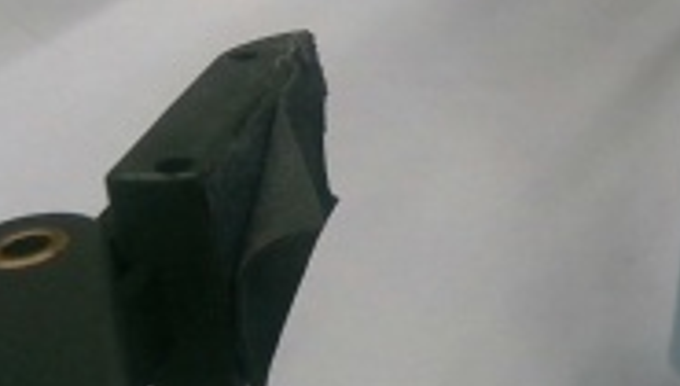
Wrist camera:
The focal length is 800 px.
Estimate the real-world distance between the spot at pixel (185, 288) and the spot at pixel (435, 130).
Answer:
15.3 cm.
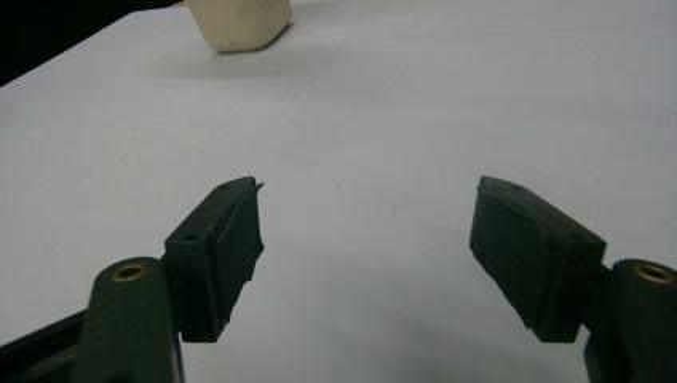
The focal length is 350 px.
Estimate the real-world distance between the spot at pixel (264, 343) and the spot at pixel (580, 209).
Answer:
14.0 cm.
